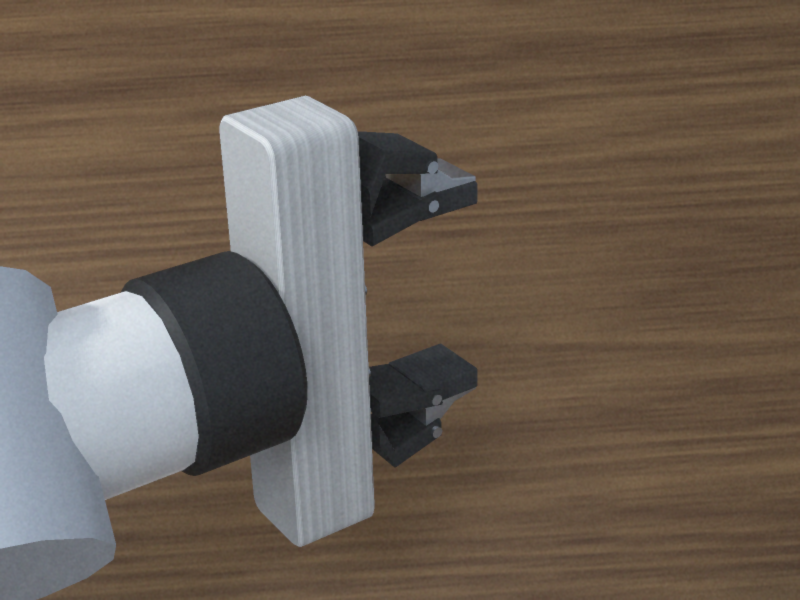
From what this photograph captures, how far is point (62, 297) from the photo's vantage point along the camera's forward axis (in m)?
0.706

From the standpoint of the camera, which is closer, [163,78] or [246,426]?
[246,426]

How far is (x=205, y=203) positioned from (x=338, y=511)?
0.847 ft

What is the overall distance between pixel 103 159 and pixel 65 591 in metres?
0.228

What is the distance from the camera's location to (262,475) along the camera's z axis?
0.526 metres

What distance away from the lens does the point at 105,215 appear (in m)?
0.723

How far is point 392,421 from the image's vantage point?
1.790ft

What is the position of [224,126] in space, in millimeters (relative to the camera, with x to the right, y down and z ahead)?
(-59, -58, 464)

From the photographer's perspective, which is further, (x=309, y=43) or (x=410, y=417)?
(x=309, y=43)

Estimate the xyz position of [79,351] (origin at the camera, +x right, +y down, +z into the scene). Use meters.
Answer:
(-0.101, 0.016, 0.433)

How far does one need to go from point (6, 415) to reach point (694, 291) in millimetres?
412

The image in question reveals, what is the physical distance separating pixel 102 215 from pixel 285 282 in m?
0.287

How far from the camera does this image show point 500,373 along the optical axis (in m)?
0.698

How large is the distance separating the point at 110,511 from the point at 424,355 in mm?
206

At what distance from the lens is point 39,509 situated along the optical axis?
399 mm

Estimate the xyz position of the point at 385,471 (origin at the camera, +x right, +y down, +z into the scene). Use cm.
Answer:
(-0.7, 8.4, 67.8)

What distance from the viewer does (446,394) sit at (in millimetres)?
537

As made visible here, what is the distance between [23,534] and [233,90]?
1.319ft

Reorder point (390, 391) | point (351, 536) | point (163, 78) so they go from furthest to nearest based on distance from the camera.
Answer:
point (163, 78), point (351, 536), point (390, 391)

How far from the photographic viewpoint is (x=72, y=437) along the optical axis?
0.424 m

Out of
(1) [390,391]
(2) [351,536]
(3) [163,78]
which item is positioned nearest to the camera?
(1) [390,391]

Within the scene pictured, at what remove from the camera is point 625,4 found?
0.778m
